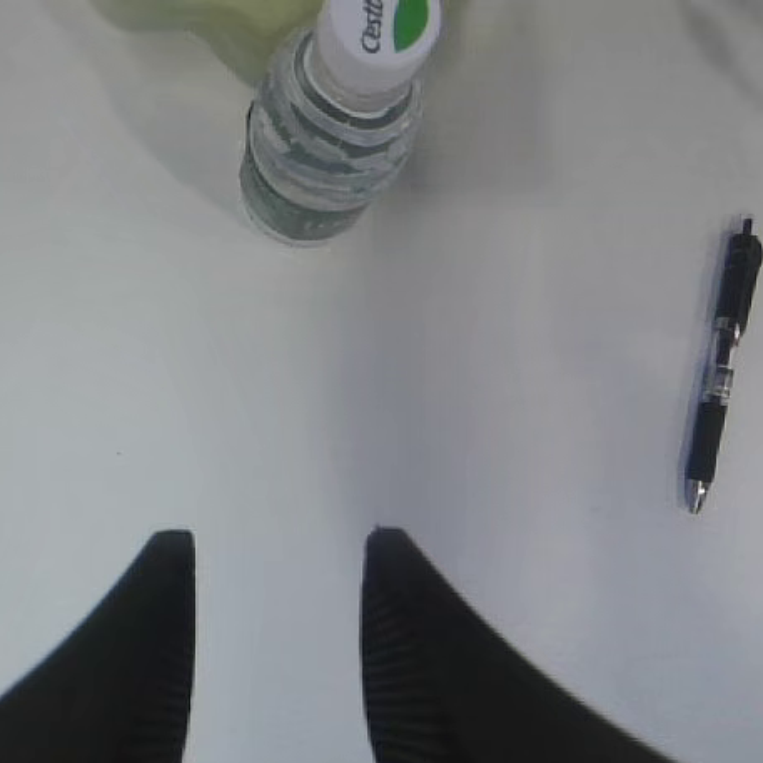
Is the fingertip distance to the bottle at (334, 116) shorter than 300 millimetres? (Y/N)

Y

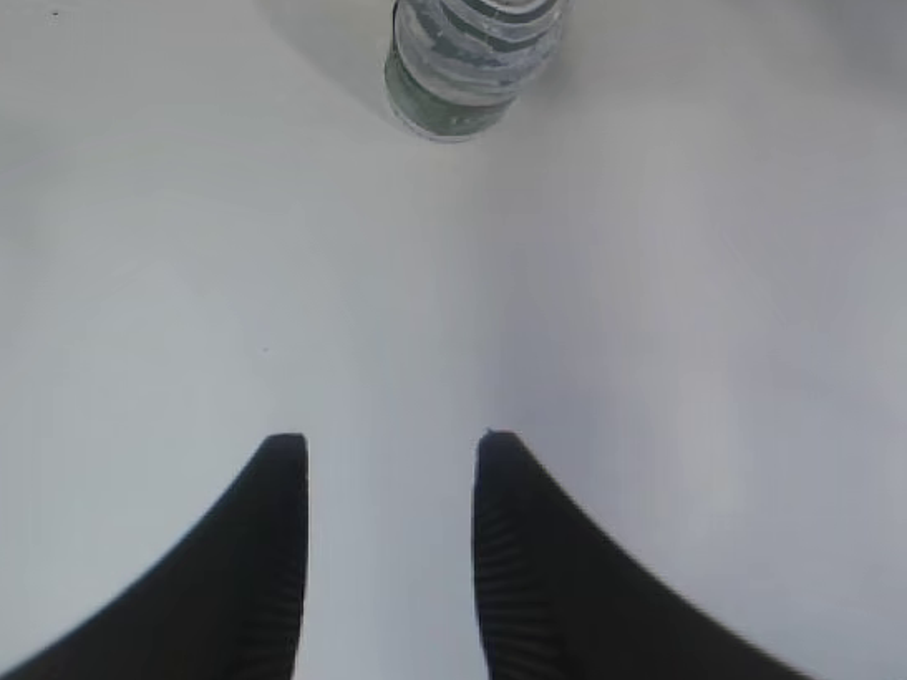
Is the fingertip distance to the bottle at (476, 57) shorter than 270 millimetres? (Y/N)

Y

